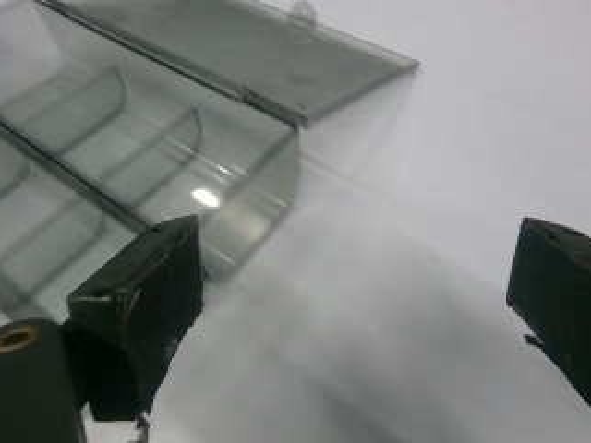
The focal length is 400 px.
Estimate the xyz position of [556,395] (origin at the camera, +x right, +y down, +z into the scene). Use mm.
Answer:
(94, 63, 139)

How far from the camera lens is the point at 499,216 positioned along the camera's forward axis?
7.21 inches

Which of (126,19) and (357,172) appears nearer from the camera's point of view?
(357,172)

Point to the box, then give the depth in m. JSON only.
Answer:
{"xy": [109, 176], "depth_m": 0.204}

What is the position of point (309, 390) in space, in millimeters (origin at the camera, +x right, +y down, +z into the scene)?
(5, 61, 145)

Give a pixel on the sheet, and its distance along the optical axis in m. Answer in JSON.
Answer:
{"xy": [551, 120], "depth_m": 0.219}

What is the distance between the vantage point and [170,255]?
7.7cm

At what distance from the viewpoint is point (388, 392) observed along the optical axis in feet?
0.469

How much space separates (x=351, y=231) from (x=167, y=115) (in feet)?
0.387

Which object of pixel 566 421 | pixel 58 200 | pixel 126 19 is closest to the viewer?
pixel 566 421

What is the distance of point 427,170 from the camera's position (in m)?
0.200

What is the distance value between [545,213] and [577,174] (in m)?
0.034

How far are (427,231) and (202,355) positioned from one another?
109 mm

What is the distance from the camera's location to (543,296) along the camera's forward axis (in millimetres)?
80

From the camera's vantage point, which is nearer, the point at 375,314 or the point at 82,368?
the point at 82,368

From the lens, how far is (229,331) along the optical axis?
158mm

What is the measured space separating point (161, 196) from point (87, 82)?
0.108 meters

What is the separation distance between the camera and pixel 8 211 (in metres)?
0.192

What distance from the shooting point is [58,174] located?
198mm
